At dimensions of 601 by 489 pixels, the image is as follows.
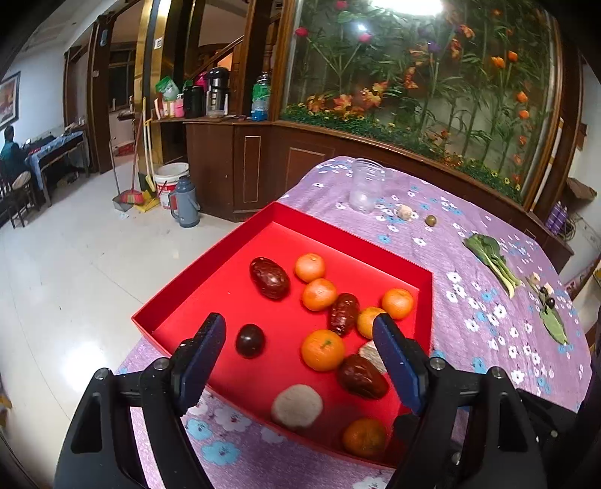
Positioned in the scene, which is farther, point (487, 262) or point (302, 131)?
point (302, 131)

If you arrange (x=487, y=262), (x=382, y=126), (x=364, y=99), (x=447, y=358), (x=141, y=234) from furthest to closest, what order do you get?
(x=141, y=234)
(x=382, y=126)
(x=364, y=99)
(x=487, y=262)
(x=447, y=358)

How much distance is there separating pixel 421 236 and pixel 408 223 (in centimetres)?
4.3

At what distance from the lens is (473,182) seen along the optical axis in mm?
1044

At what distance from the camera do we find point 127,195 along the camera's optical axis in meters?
1.61

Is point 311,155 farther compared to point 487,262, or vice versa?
point 311,155

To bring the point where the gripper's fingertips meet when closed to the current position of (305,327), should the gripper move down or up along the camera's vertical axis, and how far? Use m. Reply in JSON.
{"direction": "down", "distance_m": 0.035}

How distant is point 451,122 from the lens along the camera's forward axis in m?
0.99

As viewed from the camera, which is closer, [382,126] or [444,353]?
[444,353]

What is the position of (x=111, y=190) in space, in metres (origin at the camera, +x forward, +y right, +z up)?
(1.873, -2.102, 0.705)

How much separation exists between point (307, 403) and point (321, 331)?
6.4cm

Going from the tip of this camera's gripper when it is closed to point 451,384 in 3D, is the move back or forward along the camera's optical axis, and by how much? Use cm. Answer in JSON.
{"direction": "back", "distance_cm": 7.4}

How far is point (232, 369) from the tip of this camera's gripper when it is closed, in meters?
0.09

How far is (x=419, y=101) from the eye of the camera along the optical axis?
0.98 m

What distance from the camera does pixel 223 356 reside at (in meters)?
0.17

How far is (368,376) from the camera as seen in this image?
15.7cm

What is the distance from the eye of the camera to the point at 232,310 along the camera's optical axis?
21.0 cm

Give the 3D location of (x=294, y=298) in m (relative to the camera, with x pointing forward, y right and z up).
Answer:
(0.235, -0.006, -0.046)

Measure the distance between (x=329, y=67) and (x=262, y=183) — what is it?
0.91 m

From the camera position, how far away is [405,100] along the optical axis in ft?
3.30

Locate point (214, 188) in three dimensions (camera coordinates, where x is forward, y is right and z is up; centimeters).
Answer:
(152.3, -60.6, 46.3)

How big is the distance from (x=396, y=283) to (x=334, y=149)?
118.2 cm

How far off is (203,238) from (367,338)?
147.2 centimetres

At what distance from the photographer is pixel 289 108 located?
1262 millimetres

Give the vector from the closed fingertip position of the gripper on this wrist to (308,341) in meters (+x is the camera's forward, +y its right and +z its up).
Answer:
(0.045, 0.008, -0.035)

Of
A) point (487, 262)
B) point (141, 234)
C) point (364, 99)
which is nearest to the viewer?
point (487, 262)

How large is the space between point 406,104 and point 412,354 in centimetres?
142.0
